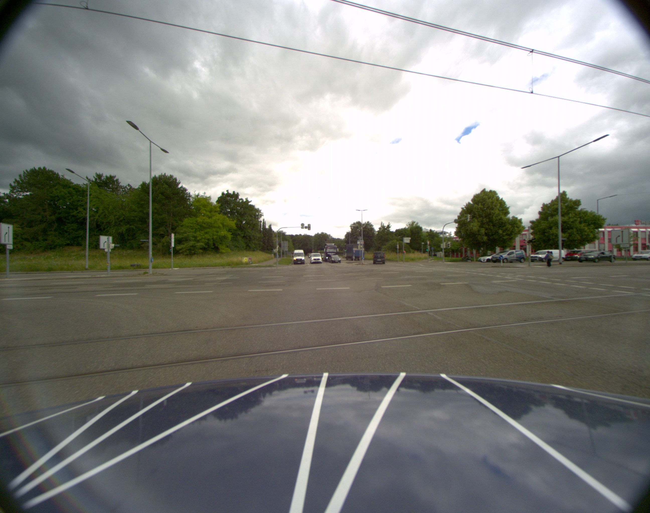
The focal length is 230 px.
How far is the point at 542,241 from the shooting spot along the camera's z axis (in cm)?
4238

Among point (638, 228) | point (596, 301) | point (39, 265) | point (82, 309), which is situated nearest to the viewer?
point (82, 309)

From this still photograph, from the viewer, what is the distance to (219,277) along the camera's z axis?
60.6 ft

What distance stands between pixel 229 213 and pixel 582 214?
72222 mm

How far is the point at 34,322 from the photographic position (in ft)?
20.6

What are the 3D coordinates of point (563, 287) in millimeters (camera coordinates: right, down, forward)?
(13452, 1634, 12935)

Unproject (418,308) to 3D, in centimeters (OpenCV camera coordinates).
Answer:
(336, 182, 833)

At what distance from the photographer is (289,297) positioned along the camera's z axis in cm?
897

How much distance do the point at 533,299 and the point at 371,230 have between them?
6185cm

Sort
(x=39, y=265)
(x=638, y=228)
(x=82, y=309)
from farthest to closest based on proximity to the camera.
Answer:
(x=638, y=228), (x=39, y=265), (x=82, y=309)

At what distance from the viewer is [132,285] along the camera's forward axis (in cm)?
1404

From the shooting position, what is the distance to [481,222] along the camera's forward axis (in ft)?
129

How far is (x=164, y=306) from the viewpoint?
789 centimetres

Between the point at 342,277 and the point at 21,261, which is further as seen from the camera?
the point at 21,261

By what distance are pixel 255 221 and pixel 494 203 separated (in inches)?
2082

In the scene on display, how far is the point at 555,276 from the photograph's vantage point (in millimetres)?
19221

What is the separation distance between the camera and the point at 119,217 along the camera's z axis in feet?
133

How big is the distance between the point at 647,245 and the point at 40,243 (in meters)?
110

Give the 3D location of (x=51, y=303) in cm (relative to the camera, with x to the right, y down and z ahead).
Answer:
(-1079, 174, 895)

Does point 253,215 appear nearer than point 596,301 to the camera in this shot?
No

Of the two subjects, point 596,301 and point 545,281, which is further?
point 545,281

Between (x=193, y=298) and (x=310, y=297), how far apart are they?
15.5 feet

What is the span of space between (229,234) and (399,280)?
130 ft
